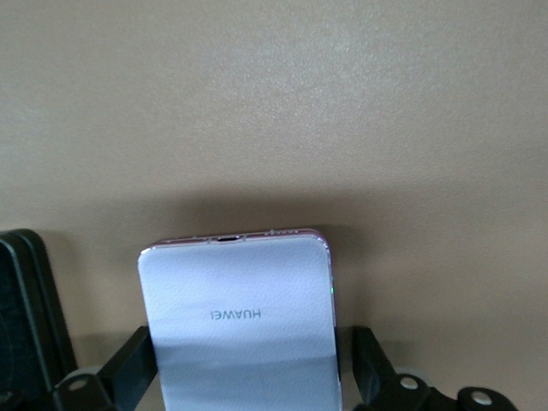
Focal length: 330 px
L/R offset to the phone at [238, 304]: left 0.4 cm
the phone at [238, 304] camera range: 12.7 cm
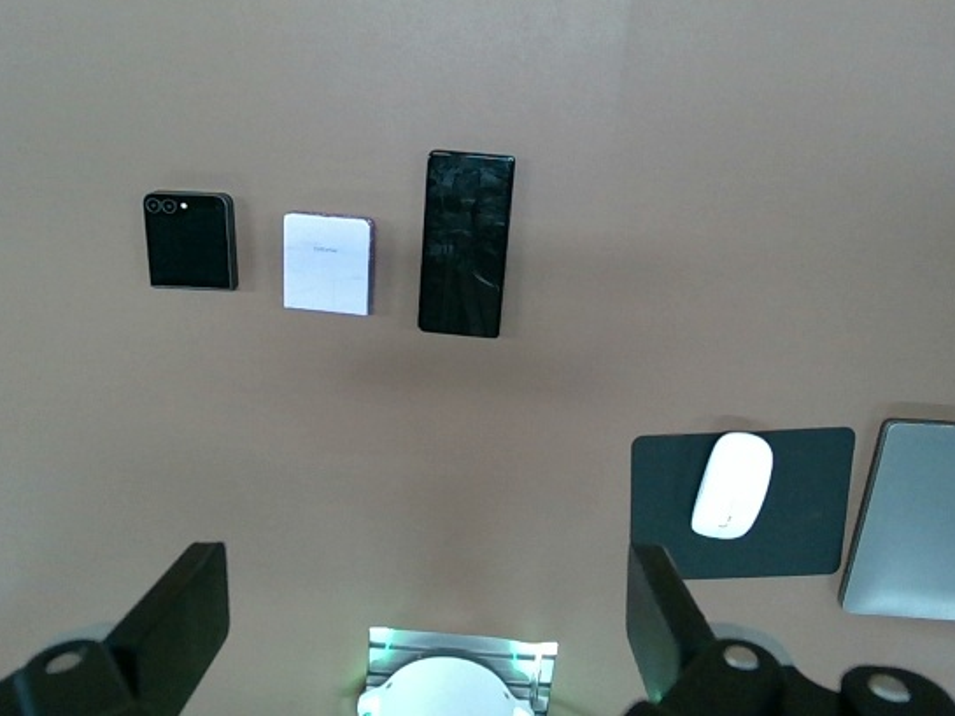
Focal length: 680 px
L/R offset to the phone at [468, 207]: right 0.7 cm
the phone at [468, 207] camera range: 56.7 cm
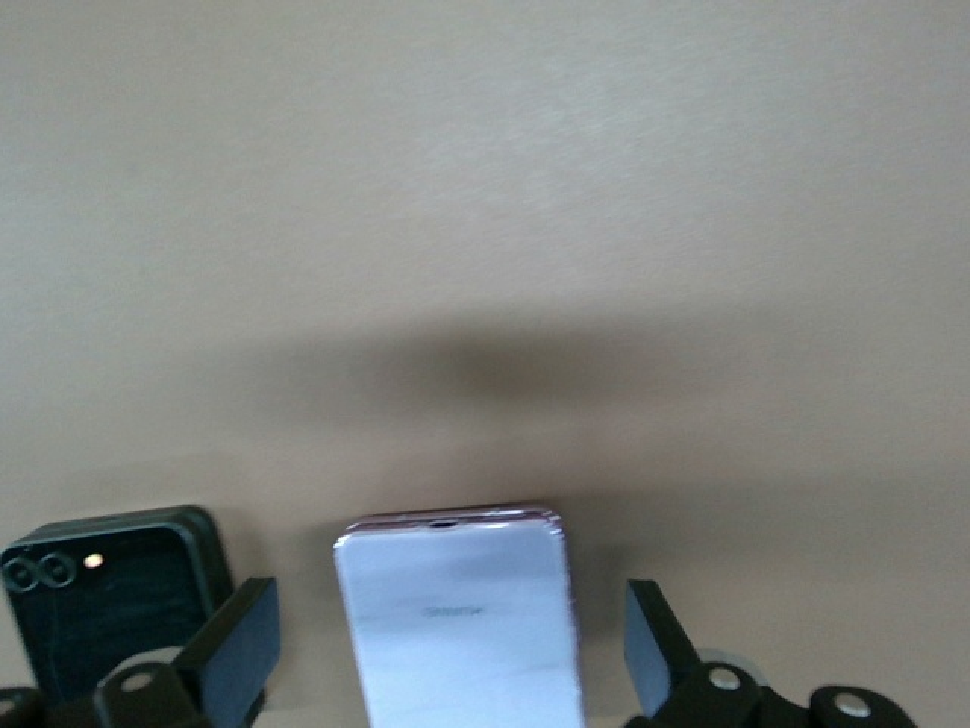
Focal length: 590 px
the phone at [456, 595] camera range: 18.9 cm
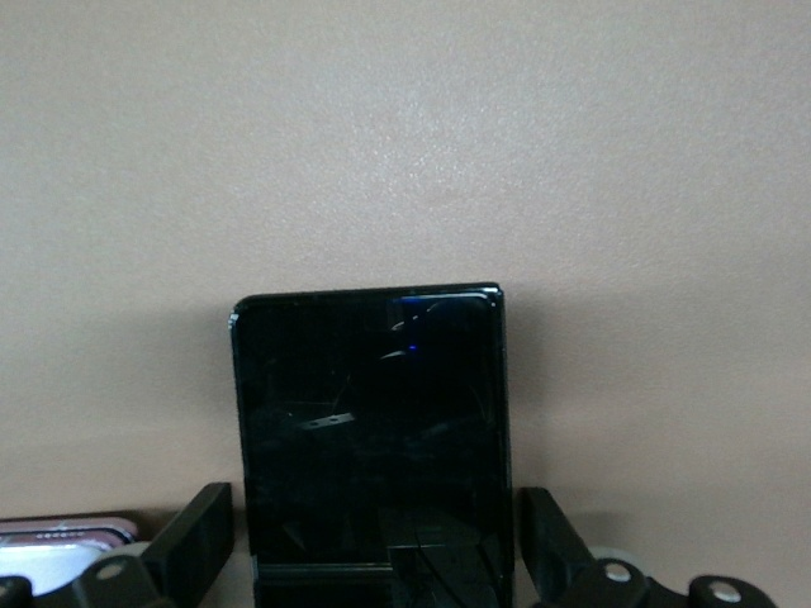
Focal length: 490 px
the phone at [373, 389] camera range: 11.7 cm
